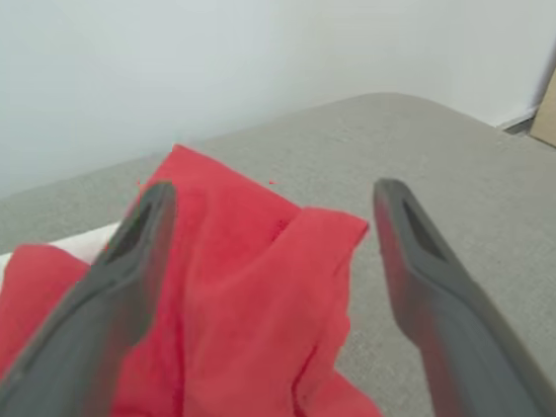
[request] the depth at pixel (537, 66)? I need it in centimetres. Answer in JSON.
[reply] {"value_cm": 116.8}
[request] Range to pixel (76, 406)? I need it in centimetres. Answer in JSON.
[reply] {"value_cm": 6.5}
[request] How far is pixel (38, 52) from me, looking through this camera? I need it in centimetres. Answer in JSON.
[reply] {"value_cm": 43.3}
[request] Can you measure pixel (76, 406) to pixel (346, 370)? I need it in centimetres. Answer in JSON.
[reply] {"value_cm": 19.3}
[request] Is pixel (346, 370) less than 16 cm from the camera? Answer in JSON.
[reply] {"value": false}
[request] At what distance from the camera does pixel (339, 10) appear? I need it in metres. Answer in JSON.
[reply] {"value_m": 0.649}
